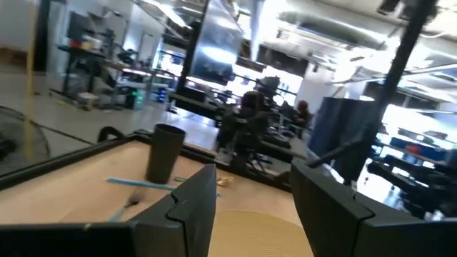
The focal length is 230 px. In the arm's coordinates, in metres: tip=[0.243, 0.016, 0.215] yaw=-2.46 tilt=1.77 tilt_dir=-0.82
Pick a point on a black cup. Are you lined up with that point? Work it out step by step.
Black cup: pixel (168, 136)
Spot straight below the gripper: below the image
Gap right in the image ≈ -0.127 m
Gap up in the image ≈ 0.403 m
Image right, in the arm's axes = (cos(yaw), sin(yaw)) = (cos(-2.46), sin(-2.46)) = (-0.777, -0.630)
Image up, in the arm's axes = (-sin(yaw), cos(yaw)) = (0.630, -0.777)
Move = gap right × image right + gap up × image up = -0.127 × (-0.777, -0.630) + 0.403 × (0.630, -0.777) = (0.353, -0.233) m
Goal = tip + move = (0.243, 0.016) + (0.353, -0.233) = (0.596, -0.217) m
Distance to move = √(0.353² + (-0.233)²) = 0.423 m
Lined up (within 0.02 m)? 0.423 ≥ 0.02, so no
